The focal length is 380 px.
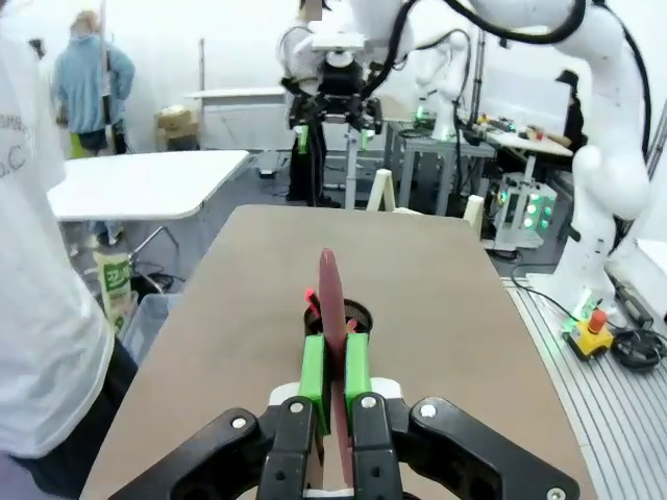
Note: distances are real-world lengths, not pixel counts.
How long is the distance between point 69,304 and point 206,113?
3730 millimetres

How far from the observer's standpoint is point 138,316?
5.547ft

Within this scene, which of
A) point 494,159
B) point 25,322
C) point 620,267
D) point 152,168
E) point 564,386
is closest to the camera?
point 25,322

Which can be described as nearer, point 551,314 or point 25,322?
point 25,322

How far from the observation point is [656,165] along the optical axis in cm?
96.8

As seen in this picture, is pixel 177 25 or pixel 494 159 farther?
pixel 177 25

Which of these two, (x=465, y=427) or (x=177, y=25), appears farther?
(x=177, y=25)

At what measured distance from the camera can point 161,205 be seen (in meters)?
0.95

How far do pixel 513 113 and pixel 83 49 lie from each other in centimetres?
301.5

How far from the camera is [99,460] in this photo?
13.52 inches

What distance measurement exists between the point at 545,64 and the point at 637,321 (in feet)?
12.64

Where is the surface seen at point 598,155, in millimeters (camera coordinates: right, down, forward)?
(553, -214, 642)

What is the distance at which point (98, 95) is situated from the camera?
2.08m

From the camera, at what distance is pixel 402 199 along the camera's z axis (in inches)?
101.32

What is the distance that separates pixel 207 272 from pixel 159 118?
11.224 feet

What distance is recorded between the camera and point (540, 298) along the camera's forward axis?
2.872 ft

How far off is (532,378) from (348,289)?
0.35 metres

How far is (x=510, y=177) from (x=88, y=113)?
3072 mm

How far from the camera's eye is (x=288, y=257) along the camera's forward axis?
2.454ft

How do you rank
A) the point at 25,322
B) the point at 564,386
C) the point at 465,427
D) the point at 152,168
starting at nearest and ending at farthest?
the point at 465,427 < the point at 25,322 < the point at 564,386 < the point at 152,168

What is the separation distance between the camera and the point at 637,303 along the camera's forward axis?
2.623 feet

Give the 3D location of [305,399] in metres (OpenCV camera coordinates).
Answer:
(-0.009, 0.043, 0.109)

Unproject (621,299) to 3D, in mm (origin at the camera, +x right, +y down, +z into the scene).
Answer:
(801, 118, 845)
